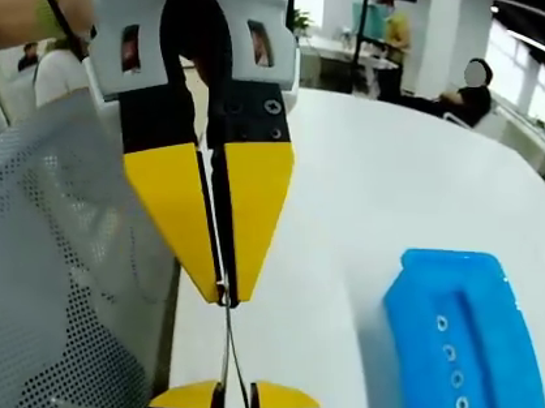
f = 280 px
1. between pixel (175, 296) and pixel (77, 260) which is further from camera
pixel (175, 296)
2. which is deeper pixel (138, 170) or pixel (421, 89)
pixel (421, 89)
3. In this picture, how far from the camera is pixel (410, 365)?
around 6.0in
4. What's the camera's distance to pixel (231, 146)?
around 3.1in
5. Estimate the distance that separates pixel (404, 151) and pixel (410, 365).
around 15.2in
